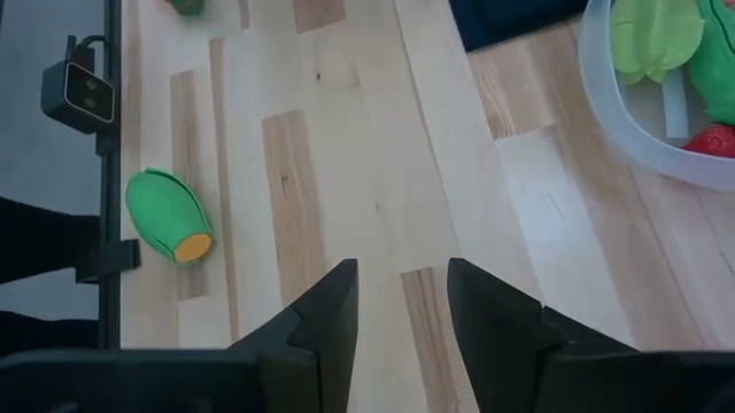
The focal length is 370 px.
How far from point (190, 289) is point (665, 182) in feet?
1.153

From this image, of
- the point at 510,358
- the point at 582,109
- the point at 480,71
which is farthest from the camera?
the point at 480,71

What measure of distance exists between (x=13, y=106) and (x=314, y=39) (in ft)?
6.310

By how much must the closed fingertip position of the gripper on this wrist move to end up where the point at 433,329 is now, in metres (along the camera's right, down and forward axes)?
(0.033, 0.063, 0.142)

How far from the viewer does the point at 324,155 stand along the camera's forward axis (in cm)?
30.0

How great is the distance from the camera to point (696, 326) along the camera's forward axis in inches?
8.73

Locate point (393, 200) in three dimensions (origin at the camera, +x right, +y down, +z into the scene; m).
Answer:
(0.018, -0.006, 0.279)

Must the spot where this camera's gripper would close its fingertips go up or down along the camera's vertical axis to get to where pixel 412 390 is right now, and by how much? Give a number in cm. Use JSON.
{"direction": "down", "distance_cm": 10.2}

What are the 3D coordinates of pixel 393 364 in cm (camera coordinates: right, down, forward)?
(1.6, 10.5, 25.1)

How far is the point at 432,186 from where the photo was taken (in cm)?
27.5

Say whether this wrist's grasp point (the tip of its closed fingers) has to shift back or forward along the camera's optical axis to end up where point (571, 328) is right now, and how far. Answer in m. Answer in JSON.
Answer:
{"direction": "back", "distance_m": 0.045}

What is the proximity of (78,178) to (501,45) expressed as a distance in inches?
15.46

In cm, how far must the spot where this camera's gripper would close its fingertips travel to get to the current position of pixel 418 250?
15.9

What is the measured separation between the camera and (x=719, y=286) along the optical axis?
224 mm

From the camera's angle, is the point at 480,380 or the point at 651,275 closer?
the point at 480,380

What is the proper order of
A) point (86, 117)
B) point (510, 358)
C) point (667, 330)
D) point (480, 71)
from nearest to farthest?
point (510, 358) < point (667, 330) < point (480, 71) < point (86, 117)

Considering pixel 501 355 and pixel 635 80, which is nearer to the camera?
pixel 501 355

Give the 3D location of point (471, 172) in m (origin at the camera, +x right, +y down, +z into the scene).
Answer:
(0.075, -0.026, 0.272)

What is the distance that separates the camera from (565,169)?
0.259 meters

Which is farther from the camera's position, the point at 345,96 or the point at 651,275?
the point at 345,96

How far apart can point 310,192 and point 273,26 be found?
0.167 meters

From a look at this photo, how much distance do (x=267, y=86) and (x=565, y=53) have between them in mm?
243

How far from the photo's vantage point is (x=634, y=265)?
236 millimetres

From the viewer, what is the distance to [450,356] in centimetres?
24.5

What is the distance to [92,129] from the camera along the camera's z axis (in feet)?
1.093

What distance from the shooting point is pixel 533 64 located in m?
0.282

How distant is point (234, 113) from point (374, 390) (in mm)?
252
